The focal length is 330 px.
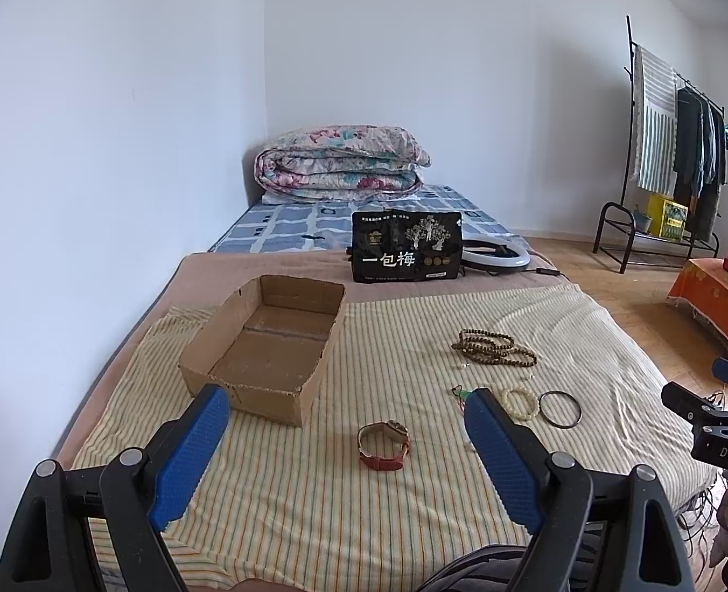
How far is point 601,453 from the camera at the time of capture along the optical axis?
1.002ft

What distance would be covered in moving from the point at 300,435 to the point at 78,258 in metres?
0.428

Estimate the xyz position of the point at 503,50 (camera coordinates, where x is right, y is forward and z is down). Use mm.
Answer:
(848, 1432, -1441)

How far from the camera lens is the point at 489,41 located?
1.406 m

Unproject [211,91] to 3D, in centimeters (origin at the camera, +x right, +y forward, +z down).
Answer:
(-47.2, 82.9, -65.7)

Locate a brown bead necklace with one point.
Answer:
(493, 347)

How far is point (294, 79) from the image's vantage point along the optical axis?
1.491 meters

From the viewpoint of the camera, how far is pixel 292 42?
1.376 m

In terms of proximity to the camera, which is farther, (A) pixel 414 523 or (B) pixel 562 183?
(B) pixel 562 183

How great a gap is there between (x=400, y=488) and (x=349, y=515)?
0.061 metres

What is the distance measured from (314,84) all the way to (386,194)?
2.607ft

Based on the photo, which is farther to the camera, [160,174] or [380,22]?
[380,22]

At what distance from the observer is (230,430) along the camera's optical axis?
350mm

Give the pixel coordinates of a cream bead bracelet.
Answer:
[521,403]

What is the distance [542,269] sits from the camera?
0.774 m

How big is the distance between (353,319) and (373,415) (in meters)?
0.211

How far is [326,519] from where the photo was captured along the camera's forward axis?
26.5 centimetres

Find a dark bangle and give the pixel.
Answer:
(561, 409)

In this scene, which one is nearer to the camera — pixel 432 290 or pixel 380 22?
pixel 432 290

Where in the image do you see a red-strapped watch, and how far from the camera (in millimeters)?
[384, 445], 349 millimeters

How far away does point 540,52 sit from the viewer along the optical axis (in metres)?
1.421

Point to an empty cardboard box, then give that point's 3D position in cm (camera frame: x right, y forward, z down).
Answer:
(261,351), at (-15.2, 47.6, 8.3)
